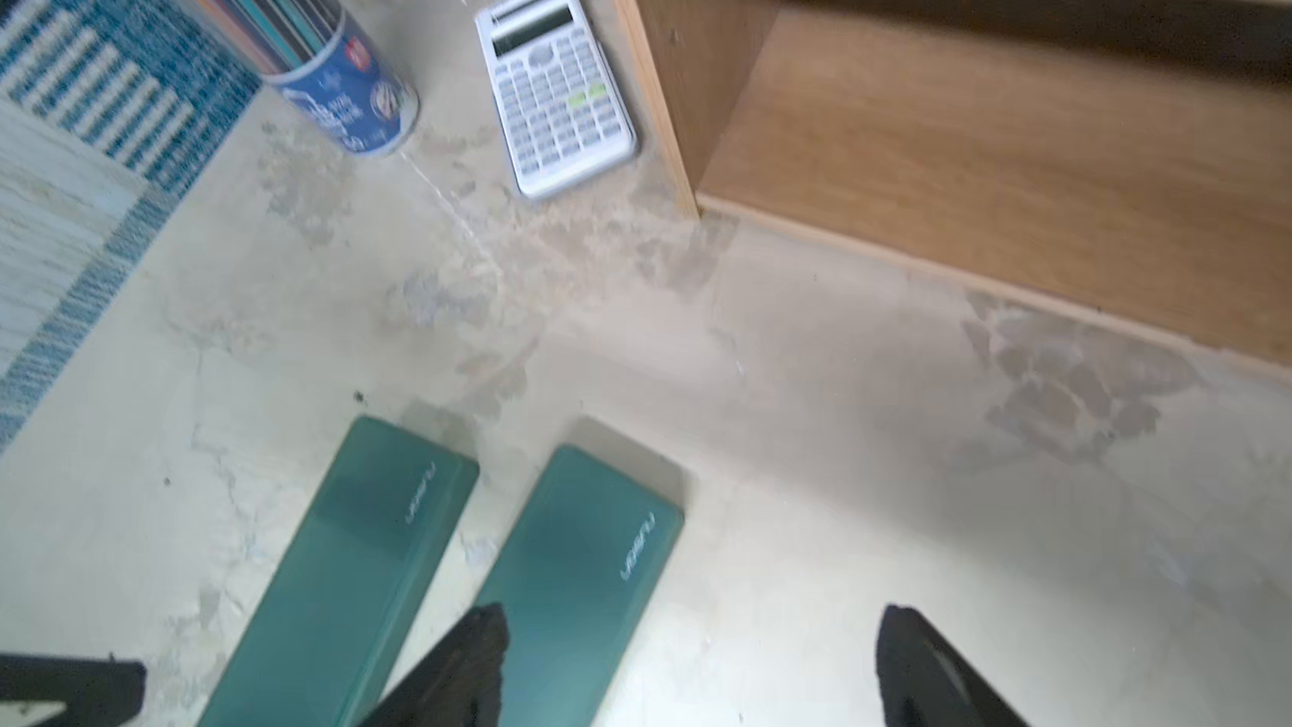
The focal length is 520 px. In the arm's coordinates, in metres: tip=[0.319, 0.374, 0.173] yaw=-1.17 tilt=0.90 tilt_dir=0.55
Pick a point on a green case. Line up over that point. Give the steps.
Green case: at (307, 672)
Going straight down, the gripper lands at: (755, 618)
Gap right in the image ≈ -0.207 m
Gap up in the image ≈ -0.025 m
Image right, in the arm's axes = (cos(yaw), sin(yaw)) = (cos(-1.17), sin(-1.17)) = (0.390, -0.921)
Image up, in the arm's axes = (-sin(yaw), cos(yaw)) = (0.921, 0.390)
Move = gap right · image right + gap up · image up = -0.207 · (0.390, -0.921) + (-0.025) · (0.921, 0.390) = (-0.104, 0.181) m
New position = tip + move = (0.319, 0.374) + (-0.104, 0.181) = (0.215, 0.555) m
Distance to move = √((-0.104)² + 0.181²) = 0.209 m
Lined up before moving (within 0.02 m)? 0.209 ≥ 0.02, so no
